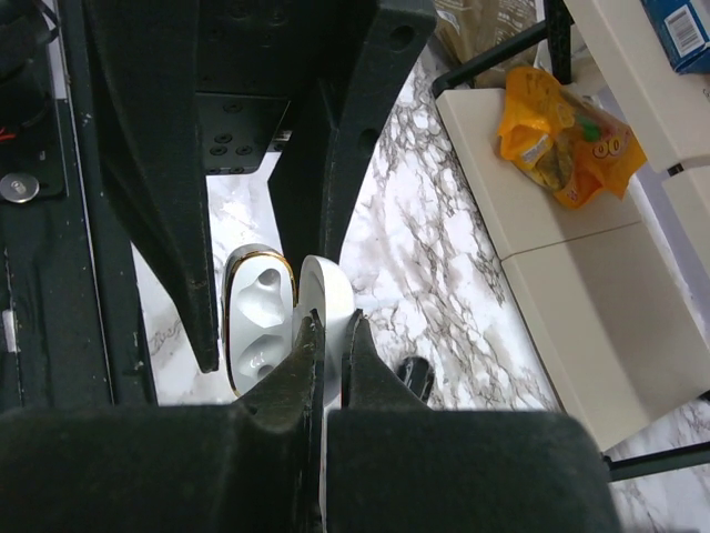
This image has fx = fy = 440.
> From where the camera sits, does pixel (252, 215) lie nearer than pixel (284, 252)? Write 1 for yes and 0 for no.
0
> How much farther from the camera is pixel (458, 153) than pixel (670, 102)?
208 millimetres
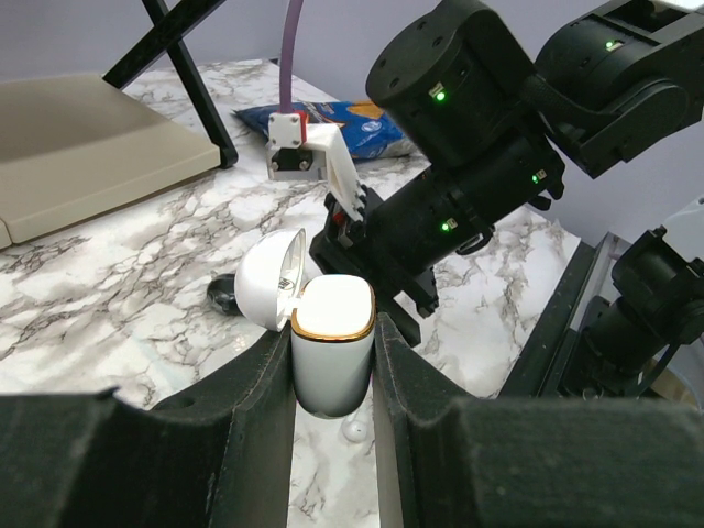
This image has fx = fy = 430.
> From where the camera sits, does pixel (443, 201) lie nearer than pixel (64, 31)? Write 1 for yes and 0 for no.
1
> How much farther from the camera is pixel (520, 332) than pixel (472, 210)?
215 millimetres
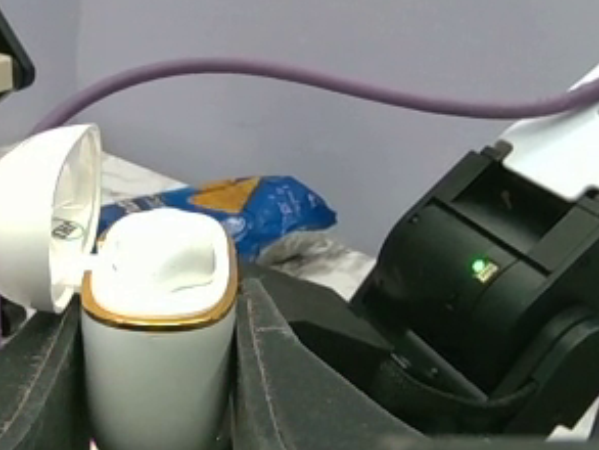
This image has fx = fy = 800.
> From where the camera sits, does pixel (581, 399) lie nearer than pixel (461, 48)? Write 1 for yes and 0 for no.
1
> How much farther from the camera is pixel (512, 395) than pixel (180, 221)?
150 millimetres
